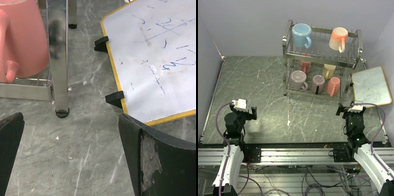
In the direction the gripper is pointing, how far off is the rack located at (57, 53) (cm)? approximately 6.3 cm
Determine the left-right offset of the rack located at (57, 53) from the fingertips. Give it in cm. 1.8 cm left
